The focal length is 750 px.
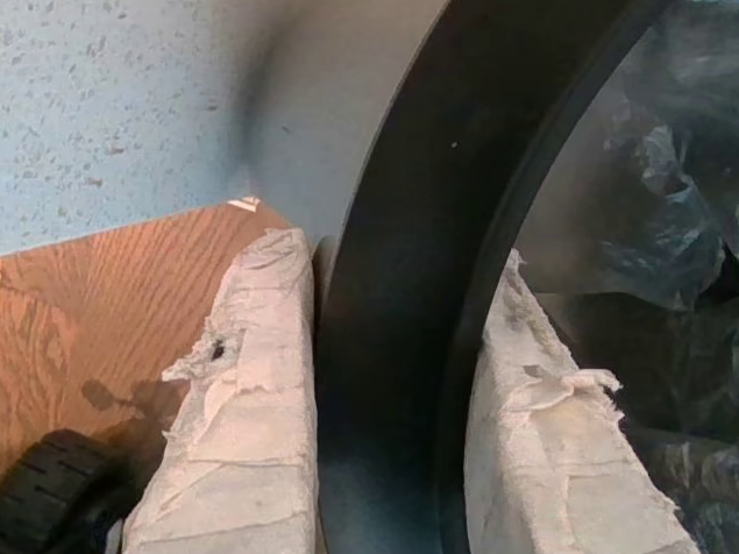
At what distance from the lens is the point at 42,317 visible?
23.59 inches

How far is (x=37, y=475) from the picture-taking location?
1.679 ft

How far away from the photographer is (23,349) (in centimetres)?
60.9

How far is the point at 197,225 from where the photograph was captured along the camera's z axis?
1.833 feet

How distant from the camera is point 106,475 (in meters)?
0.55

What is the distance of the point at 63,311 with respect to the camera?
23.37 inches

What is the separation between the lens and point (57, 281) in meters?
0.59

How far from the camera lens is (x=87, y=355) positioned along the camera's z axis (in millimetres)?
595

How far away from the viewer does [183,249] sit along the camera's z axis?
56.2 centimetres
